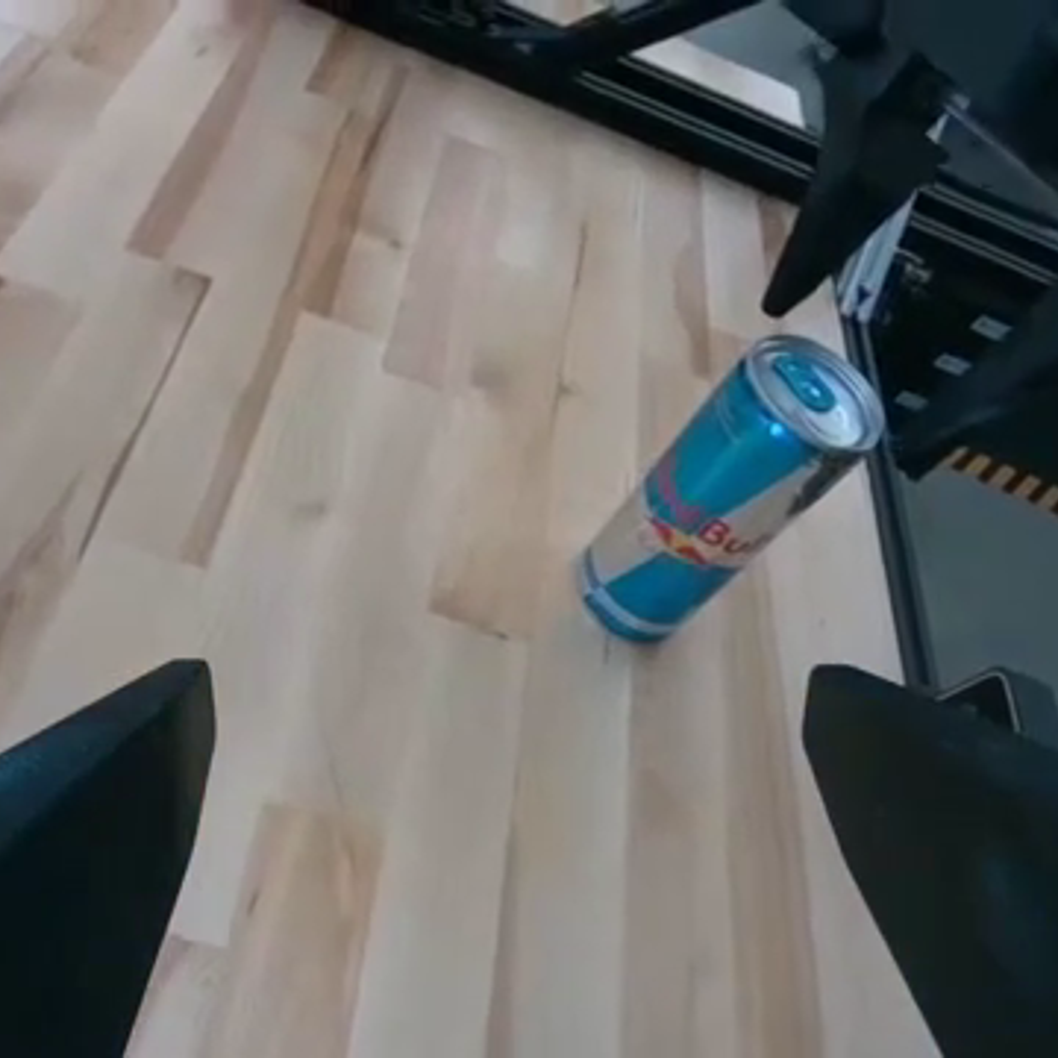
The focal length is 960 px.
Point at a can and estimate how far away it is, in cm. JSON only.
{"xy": [786, 424], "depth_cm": 31.1}
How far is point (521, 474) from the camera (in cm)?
44.3
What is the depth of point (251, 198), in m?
0.491
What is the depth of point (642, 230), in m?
0.594
